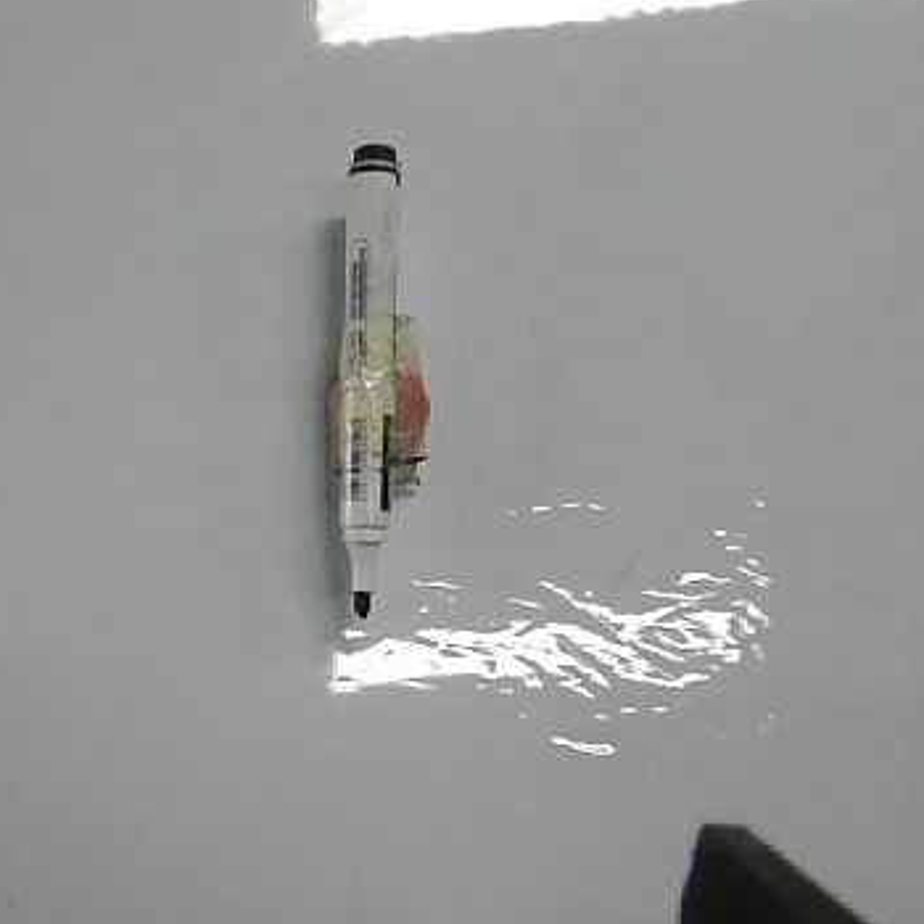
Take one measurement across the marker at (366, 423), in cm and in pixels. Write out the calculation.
Real size ≈ 13.5 cm
Endpoints: (364, 616), (369, 143)
Apparent size = √((369 − 364)² + (616 − 143)²) = 473 px
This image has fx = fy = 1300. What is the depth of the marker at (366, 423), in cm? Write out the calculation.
Distance from the camera = focal length × real size ÷ apparent size = 1300 × 13.5 ÷ 473 = 37.1 cm
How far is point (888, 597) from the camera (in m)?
0.400
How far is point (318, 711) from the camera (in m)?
0.386
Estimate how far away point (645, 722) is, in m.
0.391
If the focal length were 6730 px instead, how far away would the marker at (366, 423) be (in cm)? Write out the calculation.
Distance from the camera = focal length × real size ÷ apparent size = 6730 × 13.5 ÷ 473 = 192.1 cm
